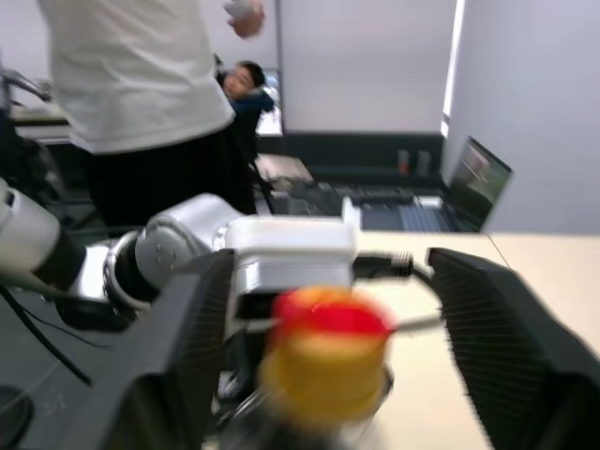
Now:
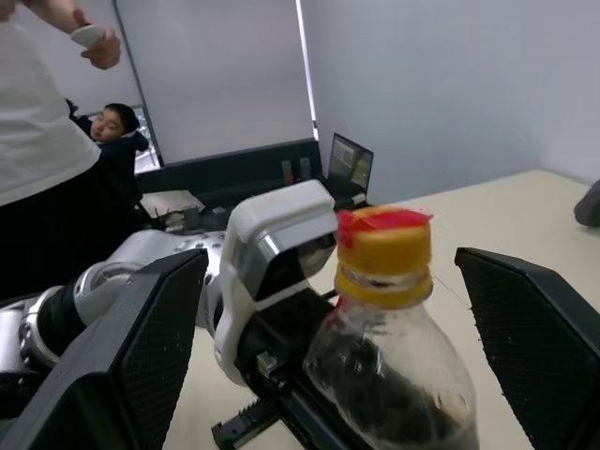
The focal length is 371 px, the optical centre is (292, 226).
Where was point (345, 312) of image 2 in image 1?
moved
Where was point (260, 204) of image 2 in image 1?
moved
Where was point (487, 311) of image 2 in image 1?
on the gripper
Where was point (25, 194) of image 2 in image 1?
[165, 140]
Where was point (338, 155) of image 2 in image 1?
[467, 161]
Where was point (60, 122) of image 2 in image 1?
[206, 79]
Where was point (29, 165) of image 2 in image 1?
[173, 115]
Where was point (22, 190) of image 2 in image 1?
[162, 136]
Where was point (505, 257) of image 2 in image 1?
on the gripper
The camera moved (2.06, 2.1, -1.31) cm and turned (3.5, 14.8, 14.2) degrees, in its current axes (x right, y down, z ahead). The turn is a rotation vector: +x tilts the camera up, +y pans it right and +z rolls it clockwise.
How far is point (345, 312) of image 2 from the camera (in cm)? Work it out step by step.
Same point in image 1: it moved, so can't triangulate
Depth by eye ≈ 12.1 cm
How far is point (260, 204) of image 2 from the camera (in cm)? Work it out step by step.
Same point in image 1: it moved, so can't triangulate
Depth by eye ≈ 13.8 cm
